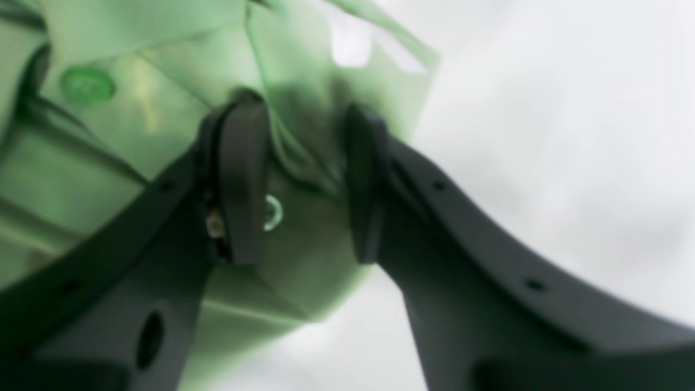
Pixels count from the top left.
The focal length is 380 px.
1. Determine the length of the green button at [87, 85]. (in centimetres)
1.7 cm
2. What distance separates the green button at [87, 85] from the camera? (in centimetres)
11.7 cm
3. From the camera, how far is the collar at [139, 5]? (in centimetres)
11.4 cm
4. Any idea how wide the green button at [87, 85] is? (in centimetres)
1.2 cm
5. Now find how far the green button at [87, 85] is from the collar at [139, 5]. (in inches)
1.2 in
